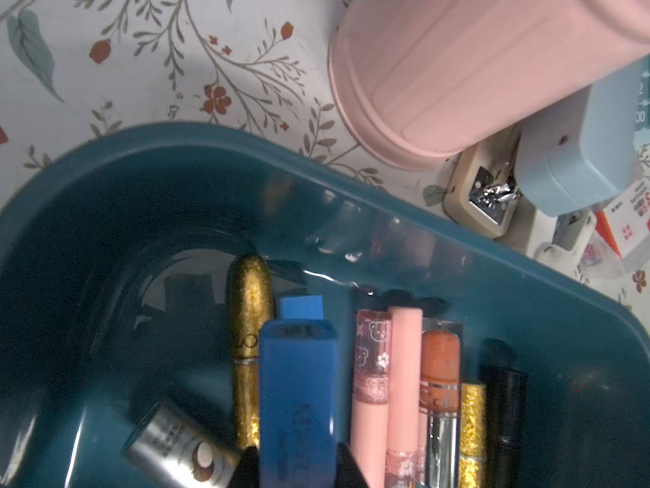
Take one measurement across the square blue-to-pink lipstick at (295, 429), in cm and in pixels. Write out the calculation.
Real span ≈ 1.7 cm
Opposite edges: (260, 429), (332, 429)
Span in pixels = 332 − 260 = 72 px
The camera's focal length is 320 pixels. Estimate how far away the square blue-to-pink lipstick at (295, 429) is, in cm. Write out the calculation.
Depth = focal length × real span ÷ span in pixels = 320 × 1.7 ÷ 72 = 7.6 cm
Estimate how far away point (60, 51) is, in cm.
12.5
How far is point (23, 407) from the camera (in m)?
0.089
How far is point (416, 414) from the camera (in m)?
0.154
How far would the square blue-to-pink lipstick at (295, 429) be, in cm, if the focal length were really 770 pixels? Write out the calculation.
Depth = focal length × real span ÷ span in pixels = 770 × 1.7 ÷ 72 = 18.2 cm
